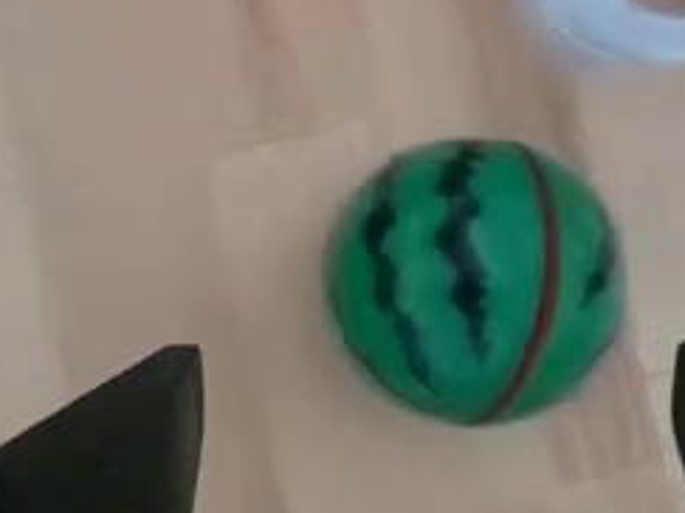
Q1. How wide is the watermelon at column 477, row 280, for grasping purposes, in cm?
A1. I'd say 5.7 cm.

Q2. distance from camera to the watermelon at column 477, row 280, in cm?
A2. 16.8 cm from the camera.

